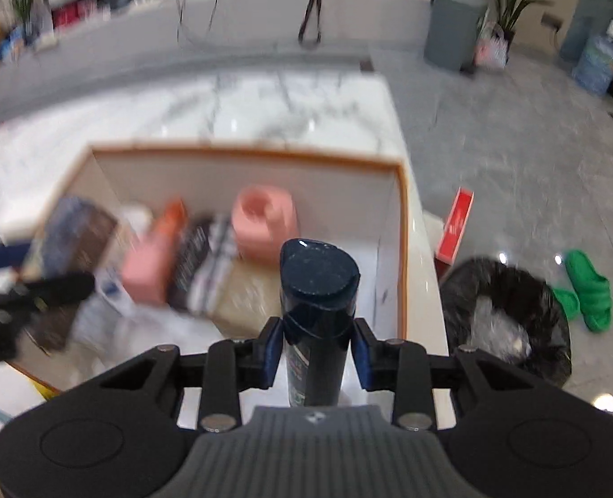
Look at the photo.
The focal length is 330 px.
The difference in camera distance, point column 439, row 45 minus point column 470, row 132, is 0.2 m.
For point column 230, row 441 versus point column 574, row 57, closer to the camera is point column 230, row 441.
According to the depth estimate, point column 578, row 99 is 1.3 m from the camera.
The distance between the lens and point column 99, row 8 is 1.4 m.
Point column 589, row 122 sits 1.2 m from the camera.
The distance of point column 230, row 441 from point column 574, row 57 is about 2.6 m.
